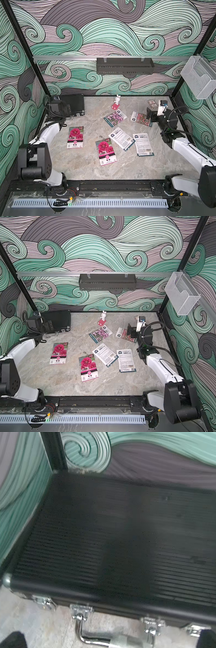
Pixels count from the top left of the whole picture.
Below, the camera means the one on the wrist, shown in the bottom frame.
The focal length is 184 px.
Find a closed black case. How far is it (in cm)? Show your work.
Location: (125, 549)
Edge pixels: (123, 616), (141, 482)
Size in the image = √((141 - 123)² + (616 - 482)²) = 135 px
Real size ≈ 19.7 cm
Depth = focal length · real size / size in the image = 184 · 19.7 / 135 = 26.9 cm
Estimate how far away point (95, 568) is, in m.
0.235
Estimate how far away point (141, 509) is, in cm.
28.3
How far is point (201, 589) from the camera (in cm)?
21.9
